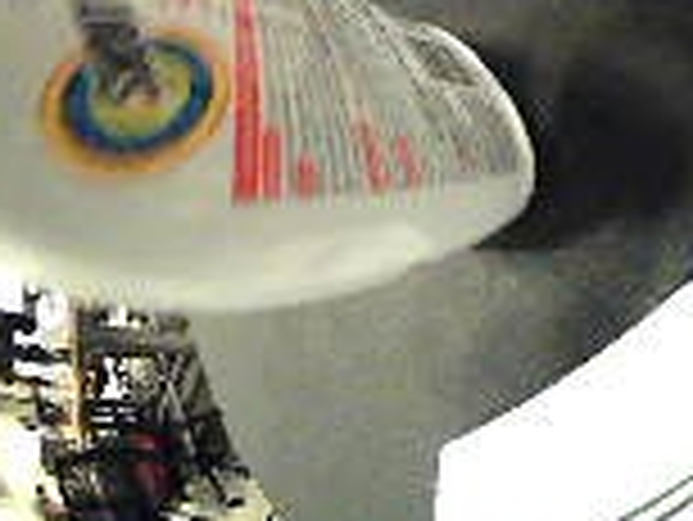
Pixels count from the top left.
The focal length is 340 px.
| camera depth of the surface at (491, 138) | 9.5 cm |
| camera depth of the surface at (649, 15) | 7.6 cm |
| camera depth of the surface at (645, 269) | 9.8 cm |
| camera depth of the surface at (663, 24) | 7.3 cm |
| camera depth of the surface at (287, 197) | 5.8 cm |
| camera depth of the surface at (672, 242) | 9.0 cm |
